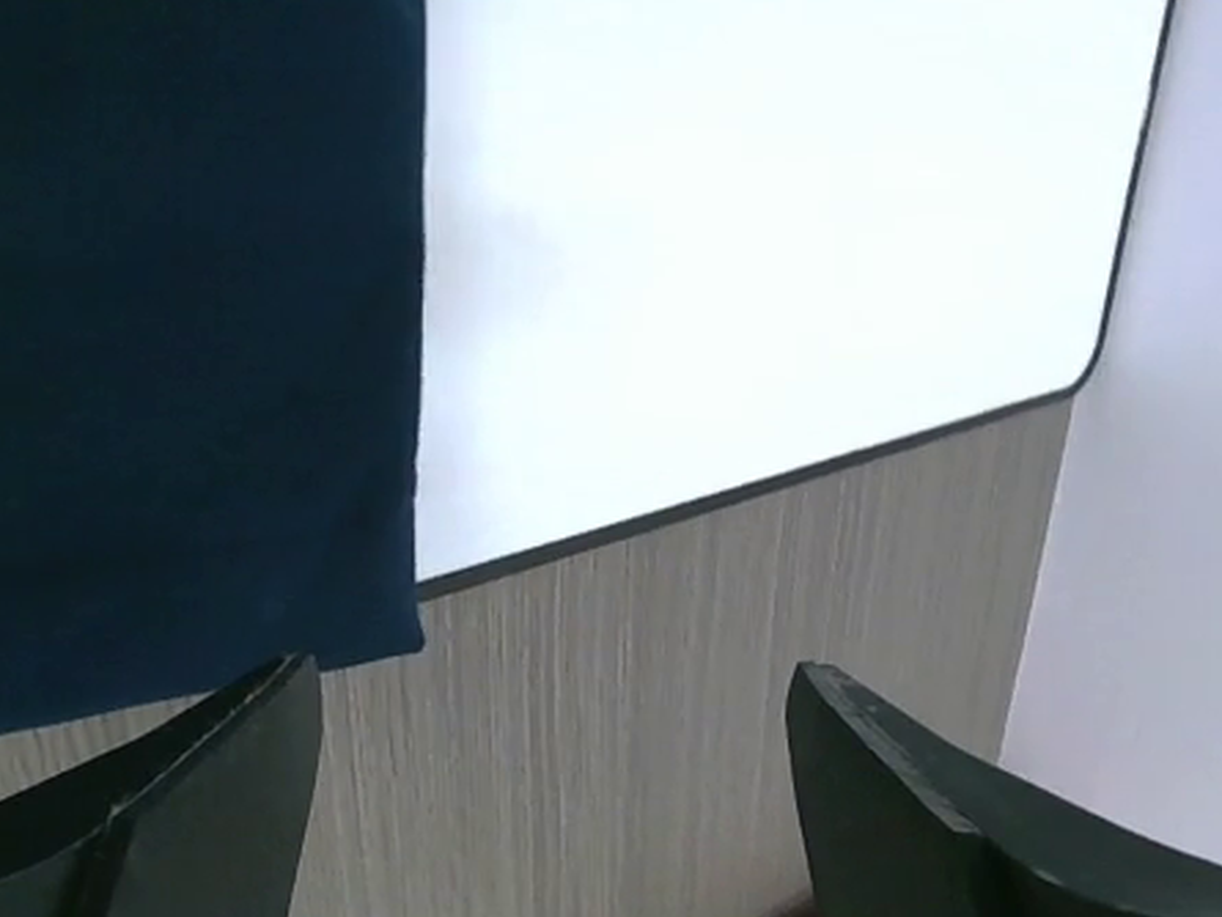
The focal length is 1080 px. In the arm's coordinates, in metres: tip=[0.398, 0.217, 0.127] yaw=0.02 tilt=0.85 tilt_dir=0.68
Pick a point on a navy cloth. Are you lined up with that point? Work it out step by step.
Navy cloth: at (56, 166)
Where the gripper would land if it went straight down: (234, 500)
Offset right in the image ≈ -0.023 m
Offset up in the image ≈ 0.064 m
Image right, in the arm's axes = (cos(yaw), sin(yaw)) = (cos(0.02), sin(0.02)) = (1.000, 0.020)
Image up, in the arm's axes = (-sin(yaw), cos(yaw)) = (-0.020, 1.000)
Move = offset right × image right + offset up × image up = -0.023 × (1.000, 0.020) + 0.064 × (-0.020, 1.000) = (-0.024, 0.064) m
Target = tip + move = (0.398, 0.217) + (-0.024, 0.064) = (0.374, 0.281) m
Distance to move = √((-0.024)² + 0.064²) = 0.068 m
Lined up (within 0.02 m)? 0.068 ≥ 0.02, so no
